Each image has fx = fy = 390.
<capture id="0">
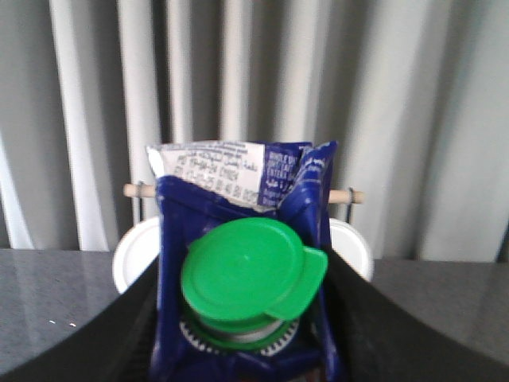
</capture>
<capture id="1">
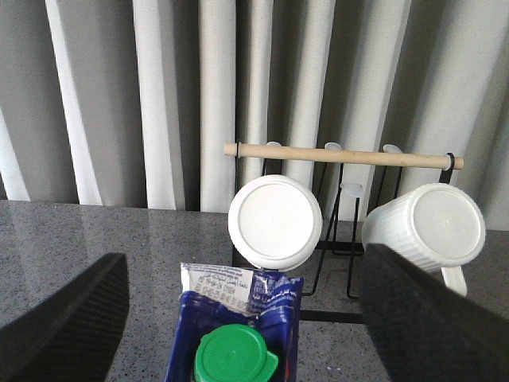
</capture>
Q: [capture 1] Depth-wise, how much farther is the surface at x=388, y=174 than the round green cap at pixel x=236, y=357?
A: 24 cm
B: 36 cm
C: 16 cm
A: B
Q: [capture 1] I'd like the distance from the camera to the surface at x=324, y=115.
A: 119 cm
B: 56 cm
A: B
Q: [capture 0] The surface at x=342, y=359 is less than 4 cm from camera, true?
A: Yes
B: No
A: B
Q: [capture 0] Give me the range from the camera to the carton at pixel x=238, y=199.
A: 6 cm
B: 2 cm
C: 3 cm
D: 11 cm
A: D
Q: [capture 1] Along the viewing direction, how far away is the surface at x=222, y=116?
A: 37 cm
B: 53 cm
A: B
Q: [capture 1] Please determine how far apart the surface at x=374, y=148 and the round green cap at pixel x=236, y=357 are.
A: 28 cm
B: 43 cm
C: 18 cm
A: B
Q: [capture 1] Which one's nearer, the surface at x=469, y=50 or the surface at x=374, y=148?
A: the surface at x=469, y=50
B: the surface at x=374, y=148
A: A
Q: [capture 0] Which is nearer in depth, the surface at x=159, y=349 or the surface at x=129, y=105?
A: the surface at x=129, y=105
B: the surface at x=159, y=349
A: B
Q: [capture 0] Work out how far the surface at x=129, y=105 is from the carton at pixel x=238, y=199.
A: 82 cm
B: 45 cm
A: B
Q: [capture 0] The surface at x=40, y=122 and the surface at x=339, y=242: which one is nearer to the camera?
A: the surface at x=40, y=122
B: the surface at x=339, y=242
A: B
